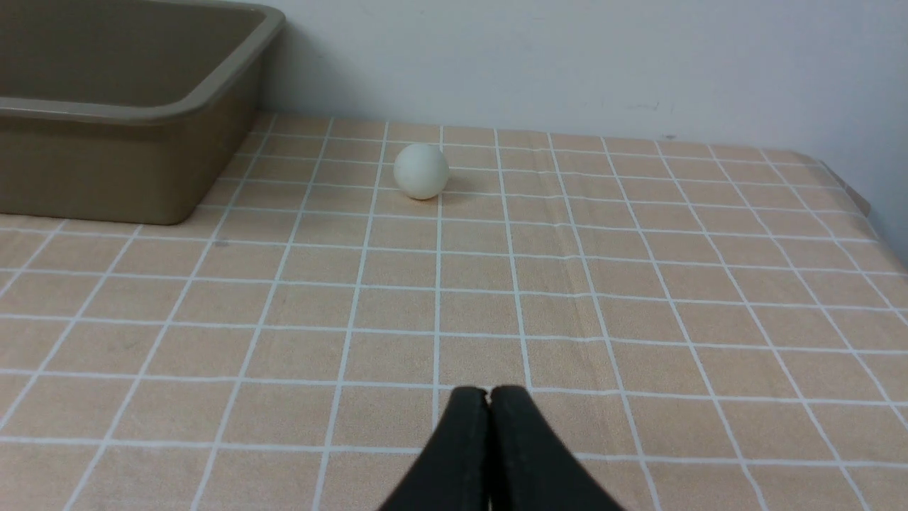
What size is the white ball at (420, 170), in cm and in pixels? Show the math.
Physical size ≈ 4.0 cm
Edge pixels: (408, 145), (433, 196)
Size in pixels = sqrt((433 - 408)^2 + (196 - 145)^2) = 57 px
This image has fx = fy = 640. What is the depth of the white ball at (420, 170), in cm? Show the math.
Depth = focal length * physical size / size in pixels = 640 * 4.0 / 57 = 44.9 cm
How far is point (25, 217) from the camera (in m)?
0.416
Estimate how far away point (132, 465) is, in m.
0.277
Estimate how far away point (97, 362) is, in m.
0.322
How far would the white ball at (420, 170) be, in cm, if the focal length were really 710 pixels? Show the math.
Depth = focal length * physical size / size in pixels = 710 * 4.0 / 57 = 49.8 cm
